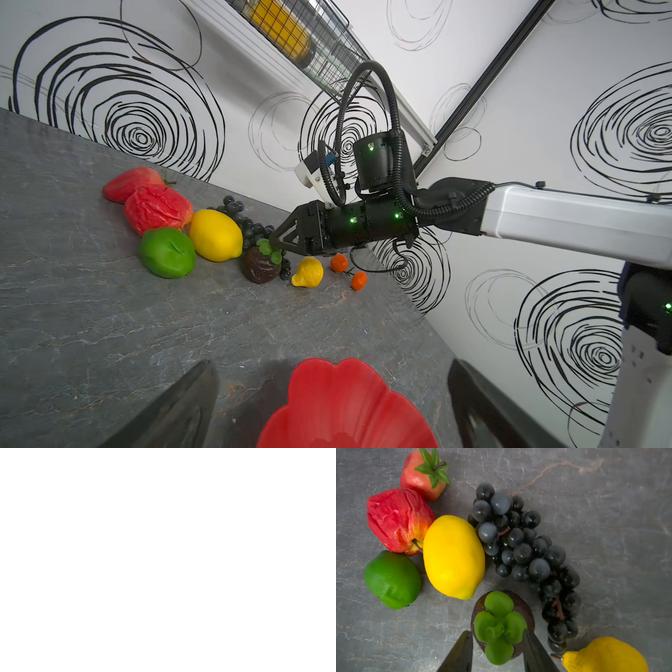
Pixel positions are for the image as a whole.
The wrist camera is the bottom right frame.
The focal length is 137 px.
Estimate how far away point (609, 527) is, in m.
0.167
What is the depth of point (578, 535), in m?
0.171
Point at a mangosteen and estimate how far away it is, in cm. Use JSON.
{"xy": [499, 604], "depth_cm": 11.2}
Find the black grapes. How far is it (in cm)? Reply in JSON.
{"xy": [521, 551], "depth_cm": 12.3}
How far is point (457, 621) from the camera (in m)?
0.172
